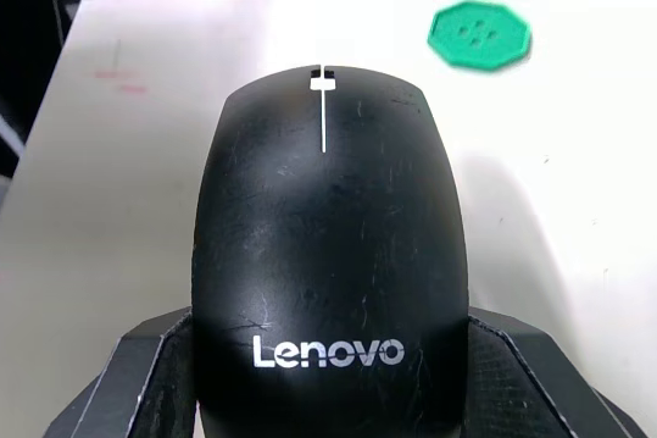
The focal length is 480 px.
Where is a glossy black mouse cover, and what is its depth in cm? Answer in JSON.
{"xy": [332, 298], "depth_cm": 8.2}
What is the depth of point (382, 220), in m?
0.087
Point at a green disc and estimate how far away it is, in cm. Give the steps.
Location: (478, 35)
Endpoints: (432, 28), (530, 42)
Span in the image = √((530 − 432)² + (42 − 28)²) = 99 px
True span ≈ 4.7 cm
Distance from the camera = focal length × true span / span in the image = 480 × 4.7 / 99 = 22.8 cm
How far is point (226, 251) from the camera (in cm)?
9.1
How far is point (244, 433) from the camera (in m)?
0.084
